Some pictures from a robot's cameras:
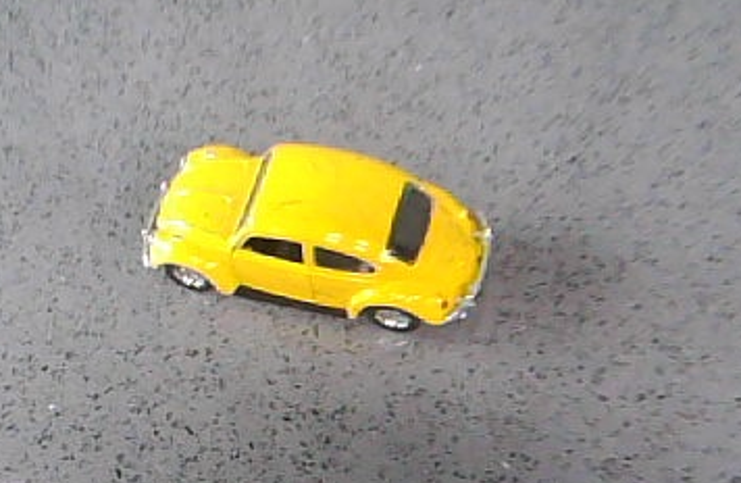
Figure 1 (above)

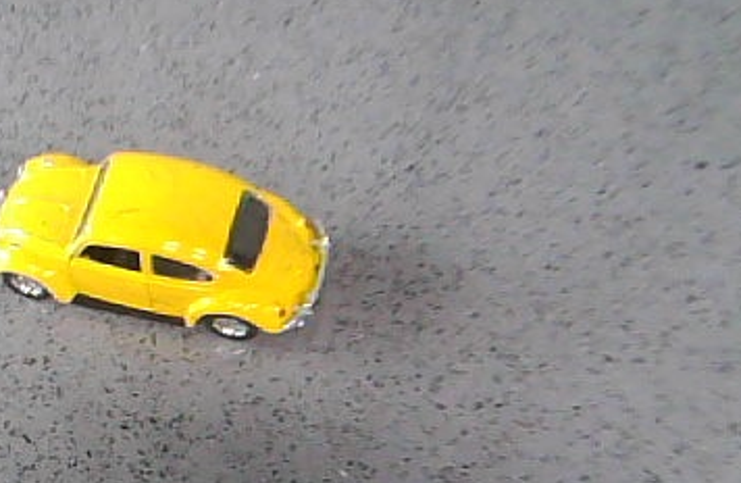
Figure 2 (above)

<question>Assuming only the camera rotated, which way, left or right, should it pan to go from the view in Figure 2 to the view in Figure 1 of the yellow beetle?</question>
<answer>left</answer>
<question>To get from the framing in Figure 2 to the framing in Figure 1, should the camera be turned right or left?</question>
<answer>left</answer>
